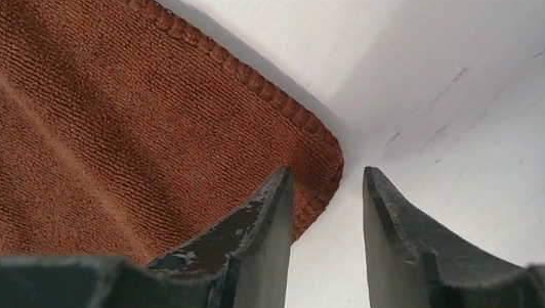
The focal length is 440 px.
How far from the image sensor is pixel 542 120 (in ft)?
0.465

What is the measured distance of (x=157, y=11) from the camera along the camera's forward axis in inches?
5.44

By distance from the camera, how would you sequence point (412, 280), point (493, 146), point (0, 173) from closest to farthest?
point (412, 280), point (493, 146), point (0, 173)

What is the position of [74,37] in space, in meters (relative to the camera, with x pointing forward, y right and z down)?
(0.145, -0.061, -0.037)

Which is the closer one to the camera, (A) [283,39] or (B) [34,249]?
(A) [283,39]

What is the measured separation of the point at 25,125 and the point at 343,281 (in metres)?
0.129

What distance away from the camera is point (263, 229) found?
0.094 m

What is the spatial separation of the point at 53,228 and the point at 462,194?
15.3 cm

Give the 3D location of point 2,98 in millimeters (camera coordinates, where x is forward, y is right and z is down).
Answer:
(156, -87, -19)

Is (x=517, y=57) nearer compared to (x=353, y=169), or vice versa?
(x=517, y=57)

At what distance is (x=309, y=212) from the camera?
0.164 meters

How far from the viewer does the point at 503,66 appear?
5.32 inches

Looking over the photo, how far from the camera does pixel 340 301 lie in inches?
7.21

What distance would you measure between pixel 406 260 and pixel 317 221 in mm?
93

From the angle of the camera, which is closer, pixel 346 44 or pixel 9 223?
pixel 346 44

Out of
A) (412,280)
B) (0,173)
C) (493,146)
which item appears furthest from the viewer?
(0,173)

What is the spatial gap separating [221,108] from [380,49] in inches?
2.20

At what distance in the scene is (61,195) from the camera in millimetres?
172

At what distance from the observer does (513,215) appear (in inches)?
6.26

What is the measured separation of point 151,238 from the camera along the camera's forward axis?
171 millimetres

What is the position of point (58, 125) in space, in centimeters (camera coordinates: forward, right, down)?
(15.4, -6.9, -1.0)

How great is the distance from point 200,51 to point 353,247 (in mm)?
92

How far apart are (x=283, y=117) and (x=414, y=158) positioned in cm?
4.9
